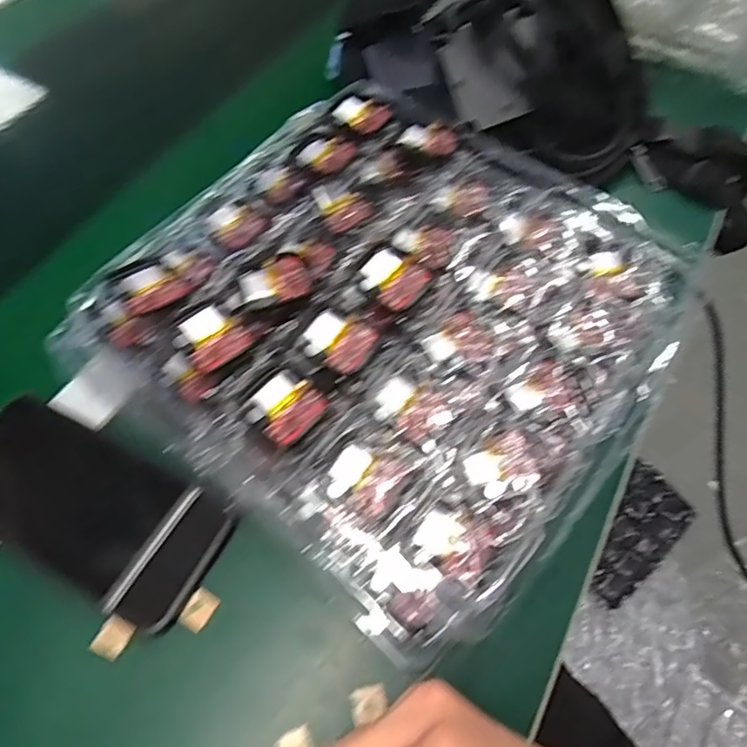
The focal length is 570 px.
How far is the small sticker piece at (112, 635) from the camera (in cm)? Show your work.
Edges: (125, 620), (100, 657)
Real size ≈ 2.3 cm
Size in pixels = √((125 − 100)² + (657 − 620)²) = 45 px
Distance = focal length × real size ÷ size in pixels = 570 × 2.3 ÷ 45 = 29.1 cm
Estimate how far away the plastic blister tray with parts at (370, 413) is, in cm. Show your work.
Edges: (178, 209), (557, 548)
Real size ≈ 30.5 cm
Size in pixels = √((557 − 178)² + (548 − 209)²) = 508 px
Distance = focal length × real size ÷ size in pixels = 570 × 30.5 ÷ 508 = 34.2 cm
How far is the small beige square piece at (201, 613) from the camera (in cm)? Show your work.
Edges: (211, 592), (186, 628)
Real size ≈ 2.4 cm
Size in pixels = √((211 − 186)² + (628 − 592)²) = 44 px
Distance = focal length × real size ÷ size in pixels = 570 × 2.4 ÷ 44 = 31.1 cm
